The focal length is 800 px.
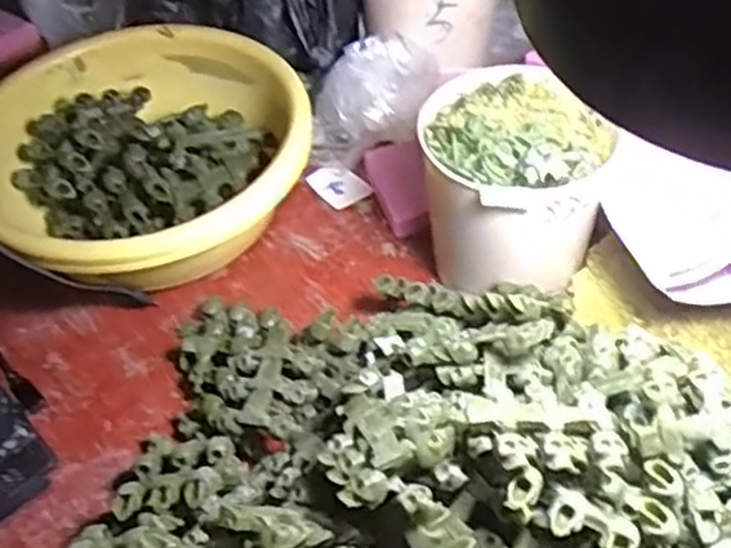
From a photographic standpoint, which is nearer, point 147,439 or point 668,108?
point 668,108

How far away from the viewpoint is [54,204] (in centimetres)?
55.5

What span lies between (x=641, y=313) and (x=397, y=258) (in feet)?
0.546

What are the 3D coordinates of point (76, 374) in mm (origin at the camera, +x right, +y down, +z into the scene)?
(-180, 63, 502)

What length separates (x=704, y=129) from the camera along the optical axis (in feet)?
0.586

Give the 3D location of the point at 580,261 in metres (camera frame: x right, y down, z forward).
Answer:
(0.136, -0.008, 0.502)

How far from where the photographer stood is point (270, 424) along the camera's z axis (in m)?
0.428

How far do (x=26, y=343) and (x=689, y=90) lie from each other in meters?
0.455

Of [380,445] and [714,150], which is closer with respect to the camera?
[714,150]

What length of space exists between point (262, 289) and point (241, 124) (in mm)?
125

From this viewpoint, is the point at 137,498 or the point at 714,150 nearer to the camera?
the point at 714,150

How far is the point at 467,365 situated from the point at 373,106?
0.223m

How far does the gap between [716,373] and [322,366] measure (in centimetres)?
21.0

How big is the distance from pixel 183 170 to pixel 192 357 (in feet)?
0.409

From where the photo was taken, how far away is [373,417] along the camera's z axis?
0.372 metres

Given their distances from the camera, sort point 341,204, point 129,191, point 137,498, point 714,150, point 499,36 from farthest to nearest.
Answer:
point 499,36
point 341,204
point 129,191
point 137,498
point 714,150

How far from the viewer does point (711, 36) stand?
0.570 feet

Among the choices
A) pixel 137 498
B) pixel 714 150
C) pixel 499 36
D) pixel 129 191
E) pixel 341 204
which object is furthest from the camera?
pixel 499 36

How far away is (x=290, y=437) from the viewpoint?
425 millimetres

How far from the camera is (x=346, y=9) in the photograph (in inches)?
23.99

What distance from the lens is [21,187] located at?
21.90 inches

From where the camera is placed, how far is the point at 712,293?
0.425 m

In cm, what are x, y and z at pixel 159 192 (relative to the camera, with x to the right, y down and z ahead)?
(-13.1, -5.2, 51.0)
